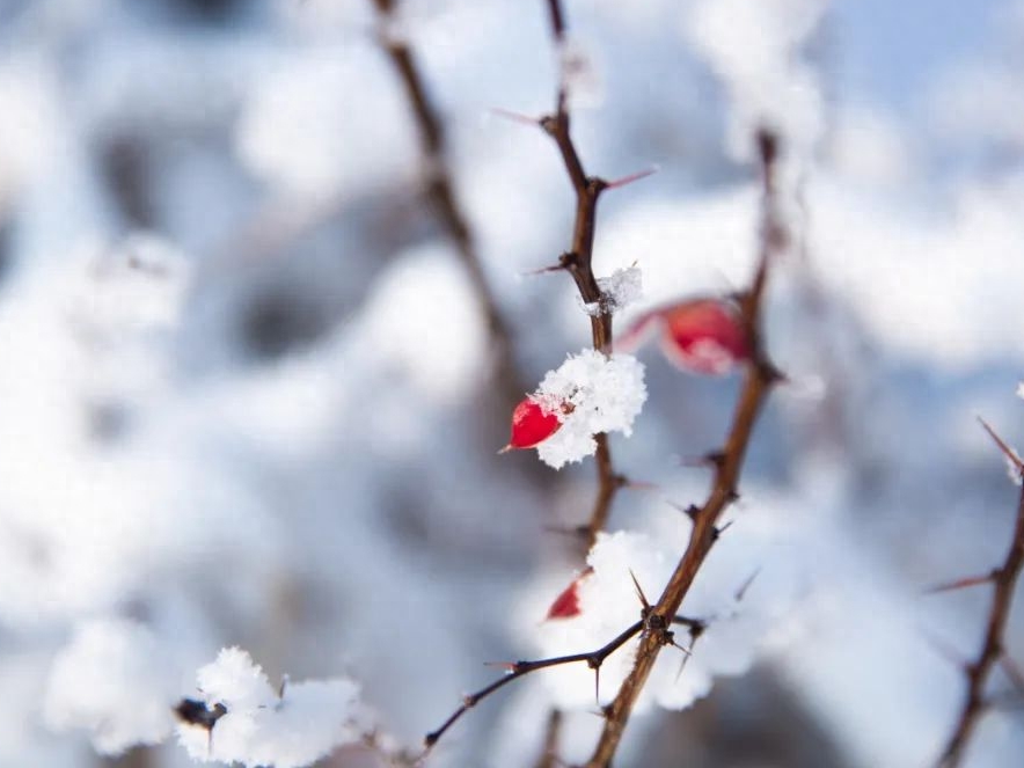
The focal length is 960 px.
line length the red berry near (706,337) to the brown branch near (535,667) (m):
0.05
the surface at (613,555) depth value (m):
0.12
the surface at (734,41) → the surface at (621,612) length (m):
0.07
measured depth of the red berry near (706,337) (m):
0.14
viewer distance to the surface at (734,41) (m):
0.12
